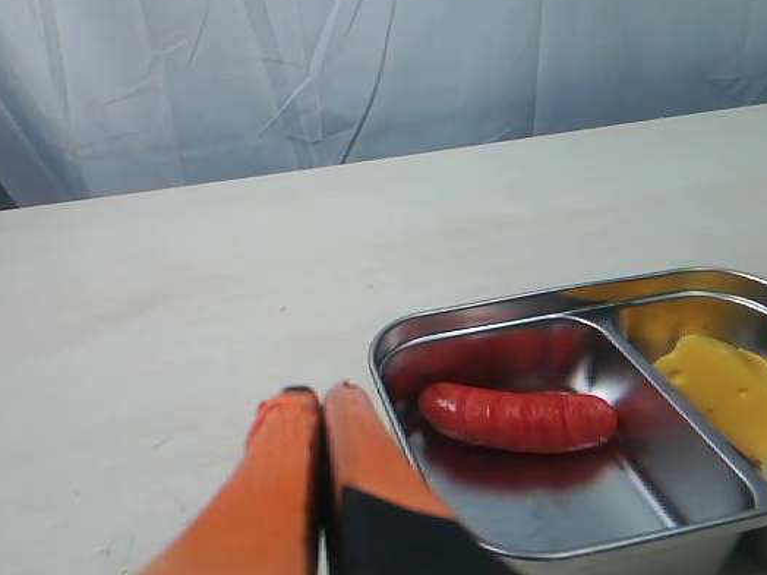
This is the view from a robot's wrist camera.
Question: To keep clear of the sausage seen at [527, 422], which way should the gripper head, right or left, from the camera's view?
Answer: left

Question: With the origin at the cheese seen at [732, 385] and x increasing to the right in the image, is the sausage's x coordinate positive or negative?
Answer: negative

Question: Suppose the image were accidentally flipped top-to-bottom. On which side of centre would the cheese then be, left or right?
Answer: right

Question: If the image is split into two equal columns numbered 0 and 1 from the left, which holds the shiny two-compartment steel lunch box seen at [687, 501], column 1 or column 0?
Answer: column 1

